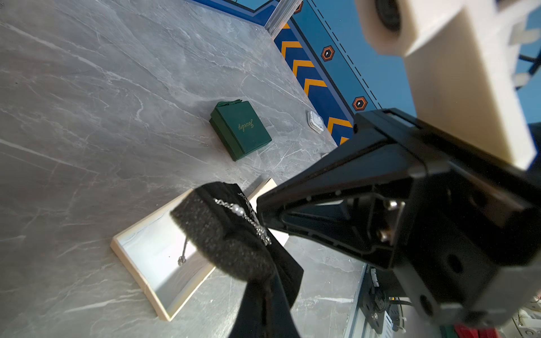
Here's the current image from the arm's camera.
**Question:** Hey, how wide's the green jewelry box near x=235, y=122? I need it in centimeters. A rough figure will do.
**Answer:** Approx. 8 cm.

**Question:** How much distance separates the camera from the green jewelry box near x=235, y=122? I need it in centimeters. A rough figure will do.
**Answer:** Approx. 32 cm.

